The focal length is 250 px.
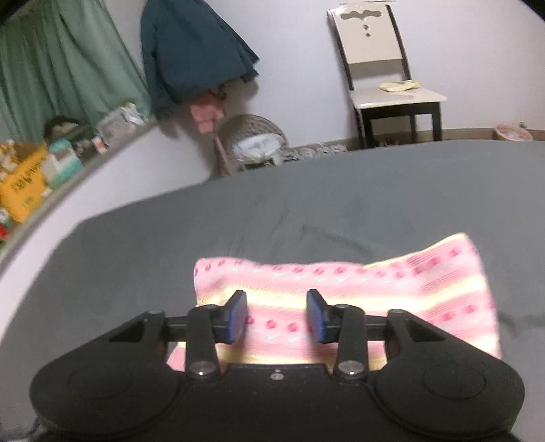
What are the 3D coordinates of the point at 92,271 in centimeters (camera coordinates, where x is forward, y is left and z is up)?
(36.9, 34.2, -6.7)

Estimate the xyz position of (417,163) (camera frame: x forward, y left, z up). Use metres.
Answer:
(0.311, -0.197, 0.104)

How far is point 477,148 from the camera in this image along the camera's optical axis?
294 millimetres

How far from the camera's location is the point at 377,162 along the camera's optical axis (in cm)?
34.0

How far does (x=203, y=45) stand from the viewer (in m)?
0.880

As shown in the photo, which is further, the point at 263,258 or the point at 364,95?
the point at 364,95

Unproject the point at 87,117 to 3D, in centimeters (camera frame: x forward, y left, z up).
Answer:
(103.6, 112.1, 69.1)

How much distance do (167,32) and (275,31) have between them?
599mm

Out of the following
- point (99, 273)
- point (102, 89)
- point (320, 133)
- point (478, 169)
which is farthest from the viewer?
point (320, 133)

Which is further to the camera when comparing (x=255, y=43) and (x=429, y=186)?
(x=255, y=43)

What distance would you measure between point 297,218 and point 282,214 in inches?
0.92

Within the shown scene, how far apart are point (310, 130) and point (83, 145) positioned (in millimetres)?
1324

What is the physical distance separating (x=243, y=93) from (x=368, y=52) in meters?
0.771

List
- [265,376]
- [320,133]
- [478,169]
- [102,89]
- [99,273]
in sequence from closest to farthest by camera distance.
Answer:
1. [265,376]
2. [478,169]
3. [99,273]
4. [102,89]
5. [320,133]

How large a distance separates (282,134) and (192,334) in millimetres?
1561

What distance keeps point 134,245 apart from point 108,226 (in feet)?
0.676

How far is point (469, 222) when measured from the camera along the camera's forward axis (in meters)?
0.205

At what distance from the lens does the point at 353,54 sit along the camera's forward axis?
1.027 metres

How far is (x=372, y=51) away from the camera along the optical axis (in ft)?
3.265

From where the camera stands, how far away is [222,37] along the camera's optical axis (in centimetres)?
89.5

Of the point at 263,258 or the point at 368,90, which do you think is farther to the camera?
the point at 368,90

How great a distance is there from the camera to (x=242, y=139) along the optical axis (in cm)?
148.5

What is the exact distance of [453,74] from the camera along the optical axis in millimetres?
972
